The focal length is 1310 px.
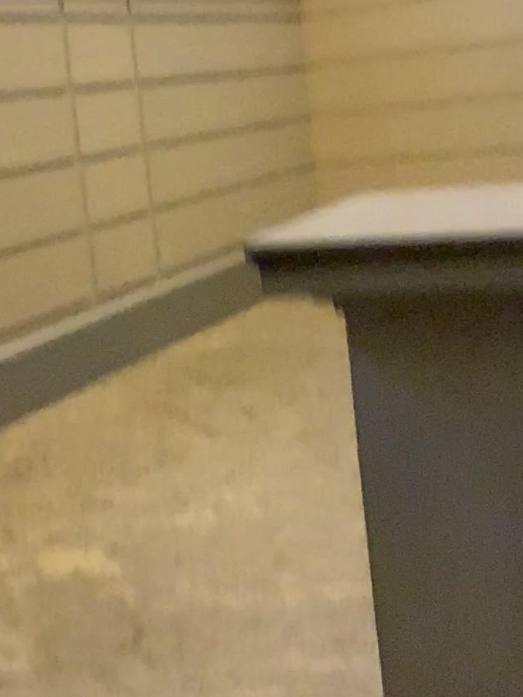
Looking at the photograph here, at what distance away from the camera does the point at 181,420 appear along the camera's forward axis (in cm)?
477

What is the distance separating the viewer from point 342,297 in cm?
163

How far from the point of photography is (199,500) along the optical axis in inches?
150

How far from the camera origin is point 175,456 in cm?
428

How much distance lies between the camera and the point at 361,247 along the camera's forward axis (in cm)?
159

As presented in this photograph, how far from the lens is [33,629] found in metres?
3.00

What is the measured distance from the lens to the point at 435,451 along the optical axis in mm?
1688

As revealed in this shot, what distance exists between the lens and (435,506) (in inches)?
67.1
